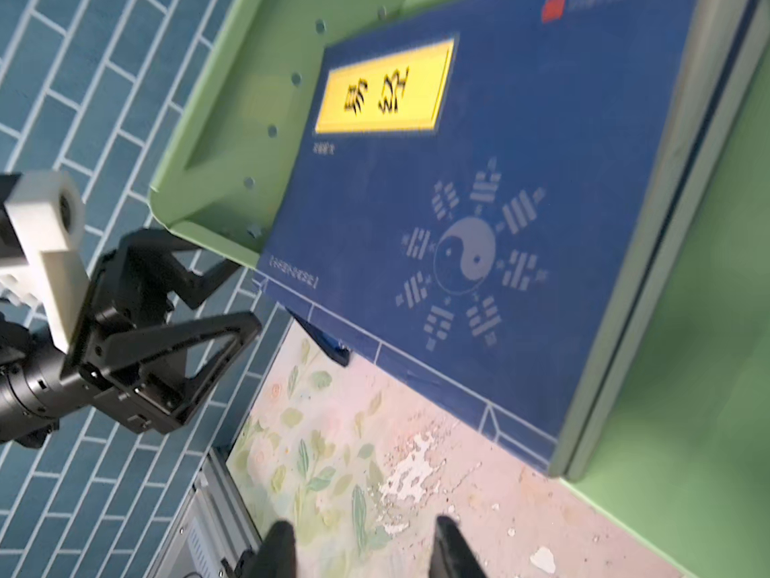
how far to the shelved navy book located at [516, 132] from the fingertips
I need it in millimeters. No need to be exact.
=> 117
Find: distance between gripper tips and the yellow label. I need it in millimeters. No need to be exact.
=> 167
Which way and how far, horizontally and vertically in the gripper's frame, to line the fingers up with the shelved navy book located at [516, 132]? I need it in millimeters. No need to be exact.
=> right: 53 / up: 62
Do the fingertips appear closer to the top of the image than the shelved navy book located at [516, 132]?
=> no
